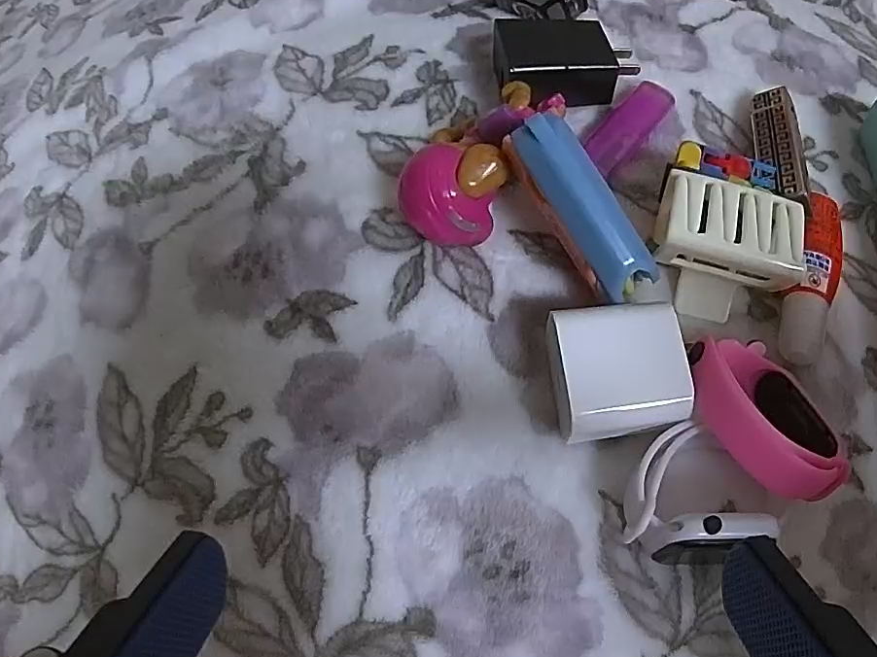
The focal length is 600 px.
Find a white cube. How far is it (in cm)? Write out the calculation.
Pixel: (618, 372)
Opposite edges: (552, 379), (687, 358)
Size in pixels = √((687 − 552)² + (379 − 358)²) = 137 px
Actual size ≈ 4.5 cm
Depth = focal length × actual size ÷ size in pixels = 600 × 4.5 ÷ 137 = 19.7 cm
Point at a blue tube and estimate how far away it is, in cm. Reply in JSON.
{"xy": [580, 195], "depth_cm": 18.5}
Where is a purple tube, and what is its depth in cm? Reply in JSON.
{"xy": [629, 125], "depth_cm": 24.0}
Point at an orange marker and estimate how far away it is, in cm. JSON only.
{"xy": [817, 259], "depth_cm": 20.2}
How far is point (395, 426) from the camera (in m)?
0.207
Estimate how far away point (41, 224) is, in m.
0.252
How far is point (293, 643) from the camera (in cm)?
17.9
